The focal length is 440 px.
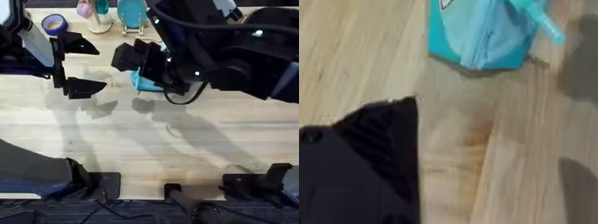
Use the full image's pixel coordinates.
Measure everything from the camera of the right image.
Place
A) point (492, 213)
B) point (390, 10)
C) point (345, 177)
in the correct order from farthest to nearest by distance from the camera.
point (390, 10)
point (492, 213)
point (345, 177)

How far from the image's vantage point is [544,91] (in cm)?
34.8

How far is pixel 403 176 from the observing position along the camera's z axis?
143 millimetres

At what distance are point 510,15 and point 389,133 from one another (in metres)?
0.170

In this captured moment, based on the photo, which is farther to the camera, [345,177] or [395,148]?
[395,148]

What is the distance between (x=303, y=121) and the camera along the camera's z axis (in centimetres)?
34.5

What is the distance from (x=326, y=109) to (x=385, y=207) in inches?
9.32

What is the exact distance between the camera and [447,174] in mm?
327

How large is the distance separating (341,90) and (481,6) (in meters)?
0.136

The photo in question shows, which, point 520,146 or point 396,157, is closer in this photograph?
point 396,157

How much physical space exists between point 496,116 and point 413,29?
0.104m

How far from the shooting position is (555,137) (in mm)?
335

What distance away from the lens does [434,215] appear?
31.7cm

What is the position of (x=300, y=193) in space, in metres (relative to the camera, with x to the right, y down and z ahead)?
(-0.044, 0.024, 0.130)

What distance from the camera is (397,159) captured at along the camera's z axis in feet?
0.498

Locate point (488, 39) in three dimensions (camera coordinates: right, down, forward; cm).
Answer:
(2.8, -5.1, 30.9)

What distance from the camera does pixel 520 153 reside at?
0.331 meters

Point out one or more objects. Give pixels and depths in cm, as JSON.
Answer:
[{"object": "worktop", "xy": [339, 71], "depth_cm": 36.0}]
